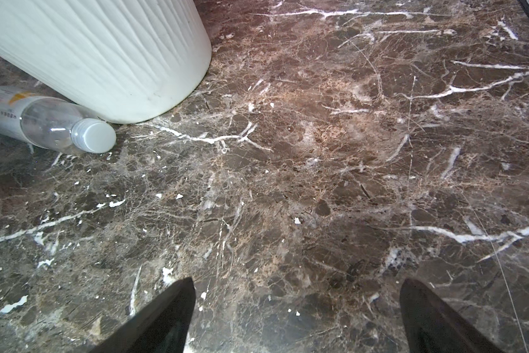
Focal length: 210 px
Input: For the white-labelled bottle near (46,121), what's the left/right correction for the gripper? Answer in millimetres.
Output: Left: 299 millimetres
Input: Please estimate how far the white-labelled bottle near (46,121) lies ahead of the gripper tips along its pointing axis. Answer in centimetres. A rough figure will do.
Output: ~20 centimetres
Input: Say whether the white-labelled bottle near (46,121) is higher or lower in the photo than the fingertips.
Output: Higher
